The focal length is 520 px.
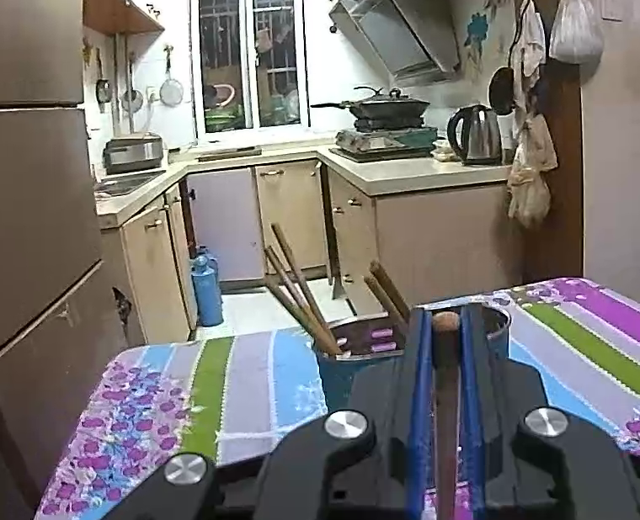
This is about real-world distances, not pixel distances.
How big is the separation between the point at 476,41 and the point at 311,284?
171.6 cm

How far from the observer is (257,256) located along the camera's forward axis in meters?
3.09

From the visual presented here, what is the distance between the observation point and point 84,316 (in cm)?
98.8

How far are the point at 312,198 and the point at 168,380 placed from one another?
238.2 cm

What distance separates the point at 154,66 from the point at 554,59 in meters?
2.62

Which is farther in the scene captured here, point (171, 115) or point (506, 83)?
point (171, 115)

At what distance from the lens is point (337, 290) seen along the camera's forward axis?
293.2 centimetres

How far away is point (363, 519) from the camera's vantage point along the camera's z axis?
0.236ft

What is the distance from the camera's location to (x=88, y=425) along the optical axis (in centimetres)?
55.0

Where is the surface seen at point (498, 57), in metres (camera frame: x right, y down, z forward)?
(0.635, -0.744, 1.714)

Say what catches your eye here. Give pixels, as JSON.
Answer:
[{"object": "dark wooden chopstick", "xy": [443, 476]}]

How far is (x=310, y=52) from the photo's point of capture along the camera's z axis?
3.29m

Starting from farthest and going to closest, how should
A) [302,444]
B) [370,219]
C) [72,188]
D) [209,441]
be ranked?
[370,219], [72,188], [209,441], [302,444]

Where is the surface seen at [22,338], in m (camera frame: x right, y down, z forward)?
(-0.488, 0.136, 0.730)

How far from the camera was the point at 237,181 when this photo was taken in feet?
9.66

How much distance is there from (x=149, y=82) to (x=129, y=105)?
19.6 centimetres

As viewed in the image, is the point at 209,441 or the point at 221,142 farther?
the point at 221,142

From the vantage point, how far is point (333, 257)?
2954 mm
